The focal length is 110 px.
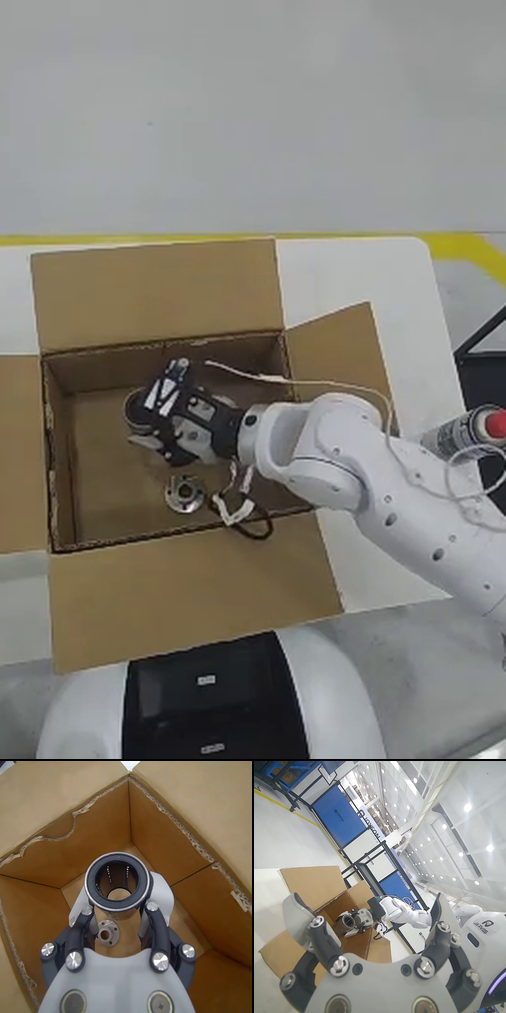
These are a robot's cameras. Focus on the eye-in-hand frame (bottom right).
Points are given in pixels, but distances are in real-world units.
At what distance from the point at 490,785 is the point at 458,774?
1147mm

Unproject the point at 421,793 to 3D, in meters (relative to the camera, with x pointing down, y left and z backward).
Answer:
(-3.772, -1.702, -4.464)

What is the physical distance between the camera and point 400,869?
3.673 feet

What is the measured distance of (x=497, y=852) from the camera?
3786 mm

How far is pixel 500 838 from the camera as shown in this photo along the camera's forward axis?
11.405ft

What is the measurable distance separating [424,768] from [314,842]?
4.563 metres

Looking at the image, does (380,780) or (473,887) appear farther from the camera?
(473,887)

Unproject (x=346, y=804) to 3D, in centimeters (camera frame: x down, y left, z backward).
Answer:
(-219.7, 89.4, -300.8)

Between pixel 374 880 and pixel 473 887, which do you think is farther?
pixel 473 887

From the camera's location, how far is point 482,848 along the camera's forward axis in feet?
13.683

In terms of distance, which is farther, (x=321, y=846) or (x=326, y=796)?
(x=326, y=796)

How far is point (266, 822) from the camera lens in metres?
1.409

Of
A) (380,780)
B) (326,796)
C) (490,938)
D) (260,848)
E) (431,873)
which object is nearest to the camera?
(490,938)

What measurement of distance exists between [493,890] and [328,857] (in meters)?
6.459

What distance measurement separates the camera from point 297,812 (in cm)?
237.0

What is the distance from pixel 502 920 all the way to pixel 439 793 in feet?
18.321

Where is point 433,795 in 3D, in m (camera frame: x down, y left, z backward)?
(-3.422, -1.976, -4.086)

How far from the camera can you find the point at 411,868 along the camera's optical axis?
21.832ft

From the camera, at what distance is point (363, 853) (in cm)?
316.5

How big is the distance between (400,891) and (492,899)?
4753 mm

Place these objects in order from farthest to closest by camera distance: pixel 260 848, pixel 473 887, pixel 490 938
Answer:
pixel 473 887 > pixel 260 848 > pixel 490 938

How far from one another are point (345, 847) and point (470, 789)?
4.499 meters

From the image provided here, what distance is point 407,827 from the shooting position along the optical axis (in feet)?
18.574
